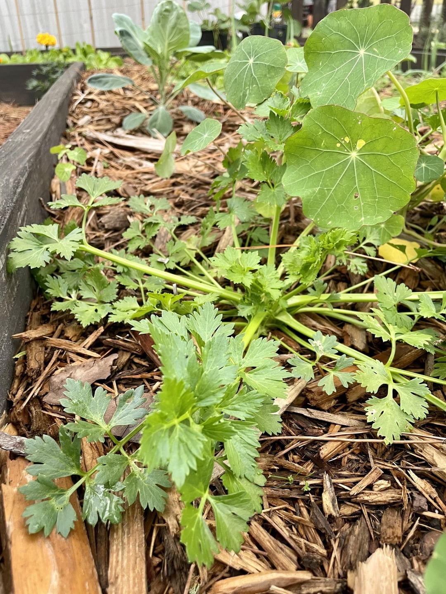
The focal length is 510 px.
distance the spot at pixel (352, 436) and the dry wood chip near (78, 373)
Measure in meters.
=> 0.191 meters.
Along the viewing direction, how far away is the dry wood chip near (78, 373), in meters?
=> 0.356 meters.
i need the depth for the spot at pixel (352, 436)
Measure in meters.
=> 0.333 meters.
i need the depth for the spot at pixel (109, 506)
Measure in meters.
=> 0.270 meters.
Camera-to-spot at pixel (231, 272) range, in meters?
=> 0.359 meters.
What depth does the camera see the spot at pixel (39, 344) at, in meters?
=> 0.372 meters.
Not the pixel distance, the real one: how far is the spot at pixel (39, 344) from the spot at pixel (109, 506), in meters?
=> 0.148 meters.
